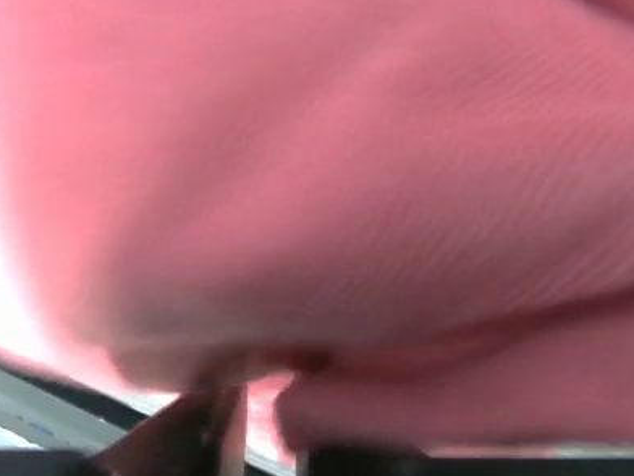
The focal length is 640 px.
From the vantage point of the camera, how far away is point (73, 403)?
12.64 inches

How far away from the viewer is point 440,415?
0.08 metres

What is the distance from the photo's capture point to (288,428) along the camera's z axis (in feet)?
0.28

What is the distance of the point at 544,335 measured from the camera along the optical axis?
0.08 m

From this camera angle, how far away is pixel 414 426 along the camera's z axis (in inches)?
3.19

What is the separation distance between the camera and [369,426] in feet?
0.27

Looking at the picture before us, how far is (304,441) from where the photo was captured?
0.282 feet

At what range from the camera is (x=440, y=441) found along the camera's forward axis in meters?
0.08

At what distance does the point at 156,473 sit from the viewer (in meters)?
0.07
